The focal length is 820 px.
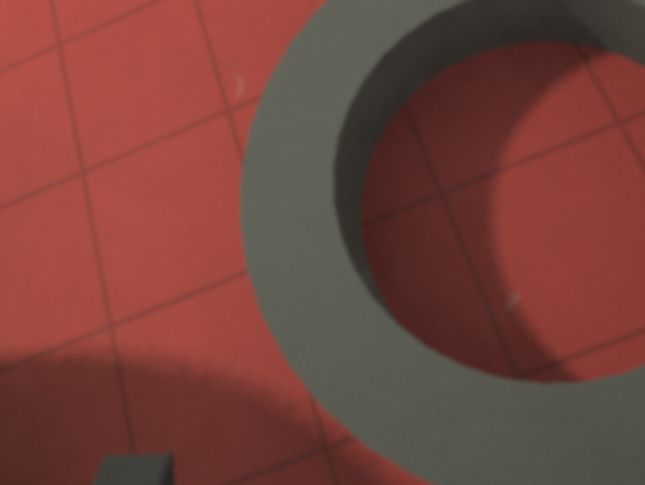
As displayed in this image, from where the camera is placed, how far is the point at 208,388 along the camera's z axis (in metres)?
0.182

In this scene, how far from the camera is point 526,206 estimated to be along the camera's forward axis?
17.3 centimetres

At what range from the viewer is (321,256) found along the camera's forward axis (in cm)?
15.7

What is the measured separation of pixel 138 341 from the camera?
189 mm

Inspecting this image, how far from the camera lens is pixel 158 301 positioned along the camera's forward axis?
7.49 inches

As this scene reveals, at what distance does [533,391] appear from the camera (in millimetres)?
141

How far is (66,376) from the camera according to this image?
0.629 feet

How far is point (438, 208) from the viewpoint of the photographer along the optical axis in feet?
0.584
